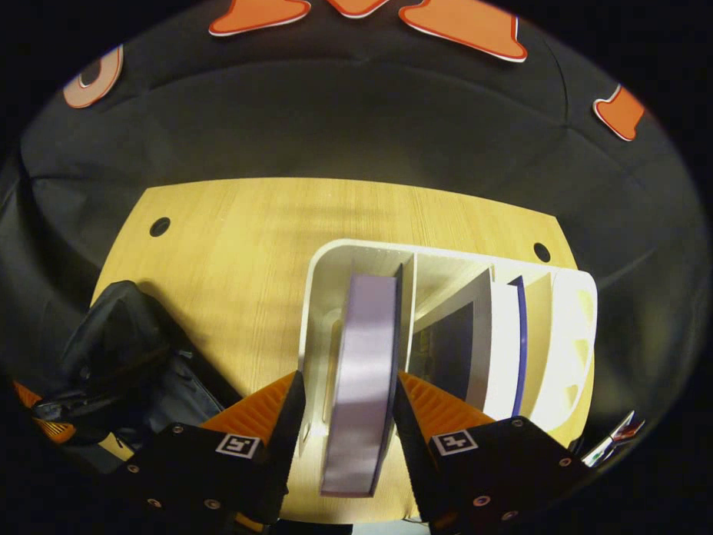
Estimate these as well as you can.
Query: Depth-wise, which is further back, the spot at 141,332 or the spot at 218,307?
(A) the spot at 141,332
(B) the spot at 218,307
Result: B
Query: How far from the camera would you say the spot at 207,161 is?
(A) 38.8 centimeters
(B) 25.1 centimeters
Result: A
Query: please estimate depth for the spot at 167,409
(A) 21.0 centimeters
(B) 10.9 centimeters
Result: A
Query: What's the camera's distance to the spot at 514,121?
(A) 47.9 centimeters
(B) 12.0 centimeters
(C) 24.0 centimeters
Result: C
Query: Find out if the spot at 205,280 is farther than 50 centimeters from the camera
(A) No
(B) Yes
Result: A
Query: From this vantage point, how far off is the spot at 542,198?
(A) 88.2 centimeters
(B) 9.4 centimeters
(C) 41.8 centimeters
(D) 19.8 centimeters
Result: C
